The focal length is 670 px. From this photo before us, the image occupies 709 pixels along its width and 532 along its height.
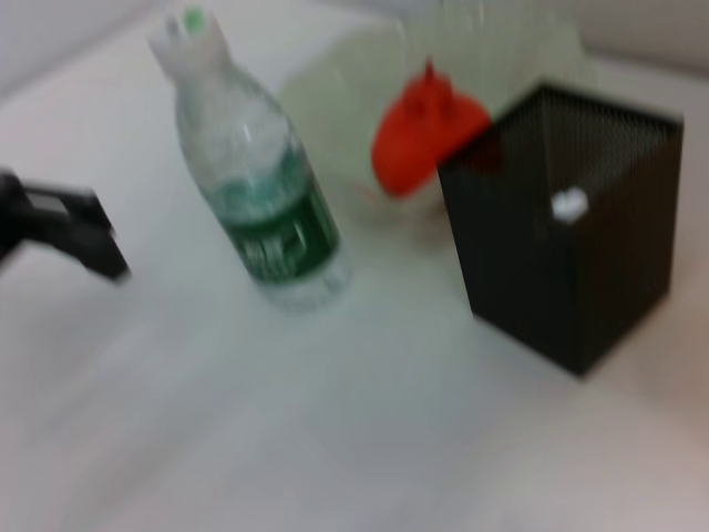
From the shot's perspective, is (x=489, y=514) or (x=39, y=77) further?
(x=39, y=77)

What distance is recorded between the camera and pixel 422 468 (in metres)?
0.315

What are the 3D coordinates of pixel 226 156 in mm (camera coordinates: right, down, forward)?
(-66, -54, 328)

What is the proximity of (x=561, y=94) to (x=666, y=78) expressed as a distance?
20.3 cm

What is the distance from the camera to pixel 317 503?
317 mm

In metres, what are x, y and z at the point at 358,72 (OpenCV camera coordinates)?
(-0.003, -0.150, 0.518)

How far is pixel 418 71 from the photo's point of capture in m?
0.522

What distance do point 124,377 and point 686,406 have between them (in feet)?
1.013

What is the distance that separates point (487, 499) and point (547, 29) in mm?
316

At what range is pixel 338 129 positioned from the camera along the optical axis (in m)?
0.505

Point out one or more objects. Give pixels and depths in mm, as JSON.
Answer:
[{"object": "bottle", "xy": [260, 200], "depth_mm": 343}]

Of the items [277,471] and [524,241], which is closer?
[524,241]

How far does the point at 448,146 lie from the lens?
0.402 metres

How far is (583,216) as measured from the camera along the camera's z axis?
0.252 m

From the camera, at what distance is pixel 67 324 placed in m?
0.462

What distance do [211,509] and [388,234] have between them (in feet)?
0.644

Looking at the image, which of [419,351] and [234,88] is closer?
[234,88]

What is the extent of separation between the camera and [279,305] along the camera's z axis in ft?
1.345
